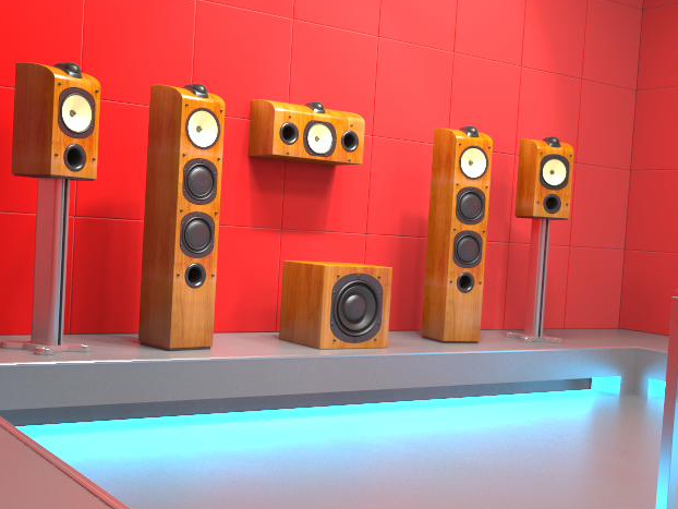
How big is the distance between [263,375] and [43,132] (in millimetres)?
1206

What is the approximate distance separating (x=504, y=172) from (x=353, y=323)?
170 cm

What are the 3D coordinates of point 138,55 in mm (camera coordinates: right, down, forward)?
(-862, -860, 4243)

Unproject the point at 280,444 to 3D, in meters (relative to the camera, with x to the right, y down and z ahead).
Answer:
(-0.20, 0.66, 3.38)

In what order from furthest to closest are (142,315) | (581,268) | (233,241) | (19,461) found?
1. (581,268)
2. (233,241)
3. (142,315)
4. (19,461)

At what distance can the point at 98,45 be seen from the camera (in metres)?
4.14

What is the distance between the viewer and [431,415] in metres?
4.07

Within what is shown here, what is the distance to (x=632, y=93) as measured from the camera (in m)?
6.01

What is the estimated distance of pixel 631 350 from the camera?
4.95 m

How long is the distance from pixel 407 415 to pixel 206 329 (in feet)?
2.99

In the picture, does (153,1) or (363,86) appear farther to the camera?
(363,86)

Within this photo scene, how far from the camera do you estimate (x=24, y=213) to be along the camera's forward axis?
4.01 metres

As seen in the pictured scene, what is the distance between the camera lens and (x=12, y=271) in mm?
3991

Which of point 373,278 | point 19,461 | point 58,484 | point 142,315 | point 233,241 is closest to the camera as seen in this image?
point 58,484

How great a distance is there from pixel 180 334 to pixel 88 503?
6.90 feet

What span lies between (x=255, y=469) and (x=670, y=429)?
63.2 inches

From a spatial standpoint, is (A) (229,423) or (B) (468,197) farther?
(B) (468,197)

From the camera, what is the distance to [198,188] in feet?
12.5

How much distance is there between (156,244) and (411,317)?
1734 millimetres

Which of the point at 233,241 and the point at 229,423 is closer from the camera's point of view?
the point at 229,423

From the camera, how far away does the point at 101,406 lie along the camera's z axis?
361 cm

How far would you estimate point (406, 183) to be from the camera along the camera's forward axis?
200 inches

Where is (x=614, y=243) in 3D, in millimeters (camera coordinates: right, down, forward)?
(1723, -68, 5995)
